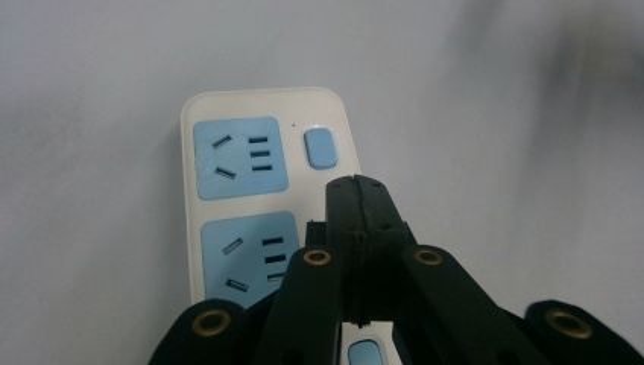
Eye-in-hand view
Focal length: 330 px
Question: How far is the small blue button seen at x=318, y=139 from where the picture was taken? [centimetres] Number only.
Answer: 14

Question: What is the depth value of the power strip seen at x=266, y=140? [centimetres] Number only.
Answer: 14

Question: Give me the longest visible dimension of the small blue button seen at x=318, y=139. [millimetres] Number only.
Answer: 19

